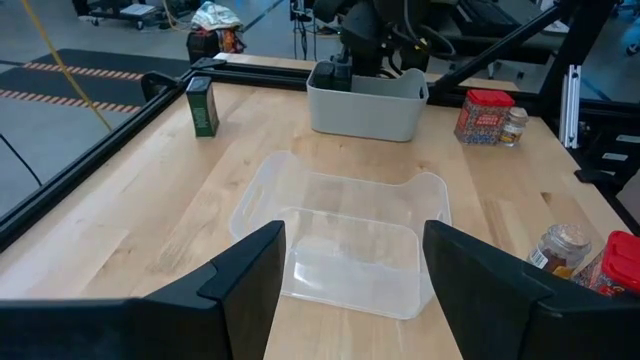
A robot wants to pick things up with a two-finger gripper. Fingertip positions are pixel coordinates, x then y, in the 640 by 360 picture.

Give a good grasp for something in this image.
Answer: [[414, 214], [459, 209]]

